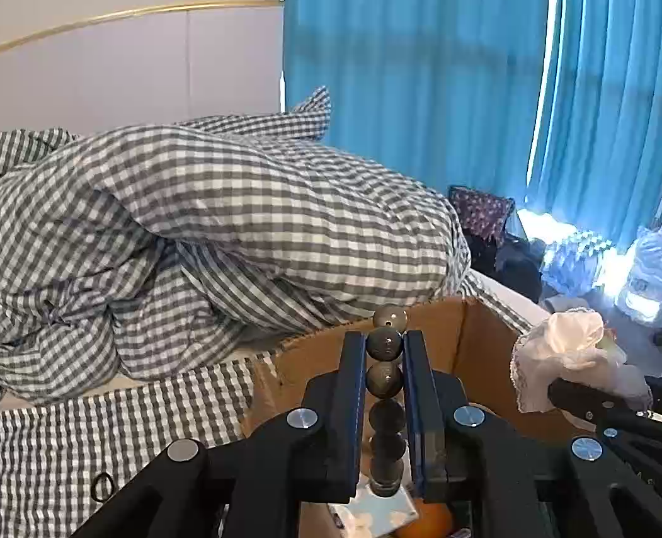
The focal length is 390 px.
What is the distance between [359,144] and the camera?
5.297 ft

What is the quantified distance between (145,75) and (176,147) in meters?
0.95

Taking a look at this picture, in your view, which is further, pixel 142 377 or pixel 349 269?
pixel 142 377

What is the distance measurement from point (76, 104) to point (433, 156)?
1.61 m

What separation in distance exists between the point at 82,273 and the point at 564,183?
2391mm

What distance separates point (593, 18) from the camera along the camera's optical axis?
1.43m

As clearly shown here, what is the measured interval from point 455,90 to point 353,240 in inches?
63.97

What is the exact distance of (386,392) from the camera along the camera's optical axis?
0.12 metres

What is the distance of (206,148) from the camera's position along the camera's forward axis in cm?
39.1

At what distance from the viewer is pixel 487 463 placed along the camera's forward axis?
0.06 meters

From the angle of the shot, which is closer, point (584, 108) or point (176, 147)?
point (176, 147)

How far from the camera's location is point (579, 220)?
1987 millimetres

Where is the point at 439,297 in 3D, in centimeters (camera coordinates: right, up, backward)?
(12.0, -3.2, -42.0)

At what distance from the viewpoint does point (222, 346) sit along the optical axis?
538mm

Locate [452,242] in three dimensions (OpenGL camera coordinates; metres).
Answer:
(0.161, 0.035, -0.498)

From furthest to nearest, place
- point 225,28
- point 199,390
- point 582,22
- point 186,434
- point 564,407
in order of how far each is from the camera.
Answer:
1. point 582,22
2. point 225,28
3. point 199,390
4. point 186,434
5. point 564,407

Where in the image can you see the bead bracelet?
[383, 382]

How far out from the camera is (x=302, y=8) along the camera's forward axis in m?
1.20
